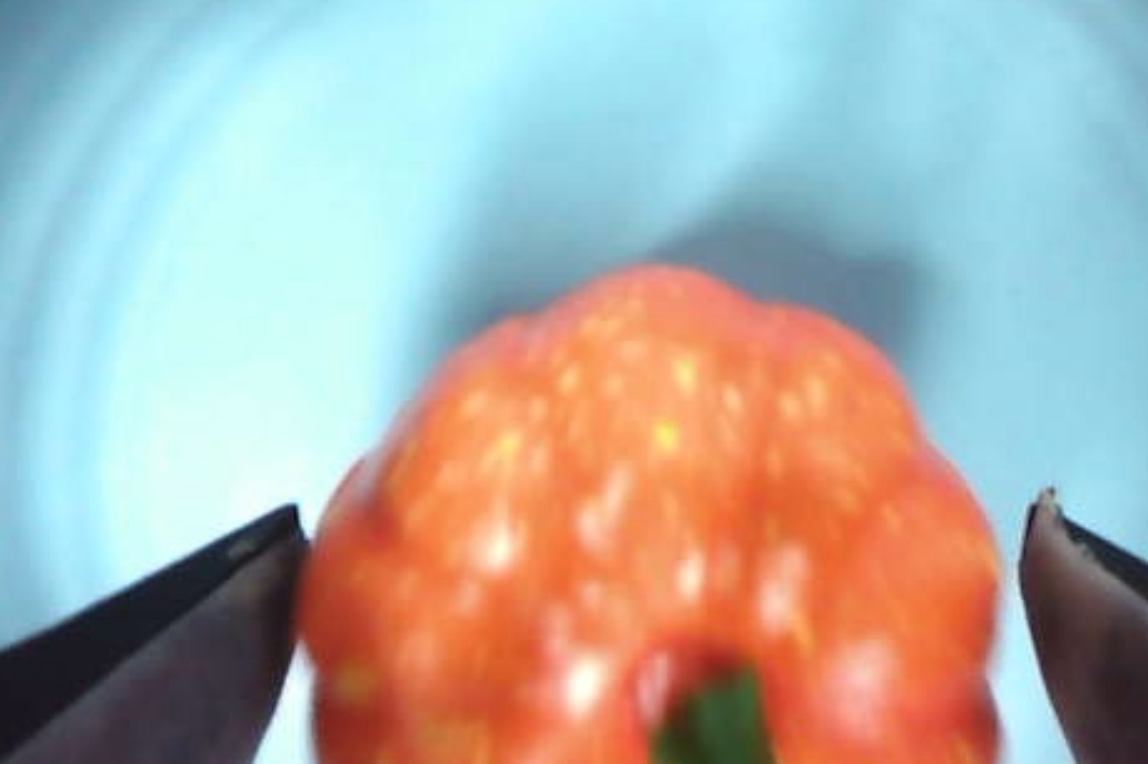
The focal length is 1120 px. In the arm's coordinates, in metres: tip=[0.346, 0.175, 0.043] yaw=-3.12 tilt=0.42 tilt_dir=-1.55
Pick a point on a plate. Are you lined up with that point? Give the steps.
Plate: pixel (451, 21)
Spot straight below the gripper: (666, 534)
Gap right in the picture ~ -0.032 m
Gap up in the picture ~ 0.069 m
Picture right, in the arm's axes = (cos(yaw), sin(yaw)) = (cos(-3.12), sin(-3.12)) = (-1.000, -0.022)
Picture up, in the arm's axes = (-sin(yaw), cos(yaw)) = (0.022, -1.000)
Move = gap right * picture right + gap up * picture up = -0.032 * (-1.000, -0.022) + 0.069 * (0.022, -1.000) = (0.034, -0.068) m
Target = tip + move = (0.346, 0.175) + (0.034, -0.068) = (0.380, 0.107) m
Length of the move = sqrt(0.034**2 + (-0.068)**2) = 0.076 m
Lined up (within 0.02 m)? 0.076 >= 0.02, so no
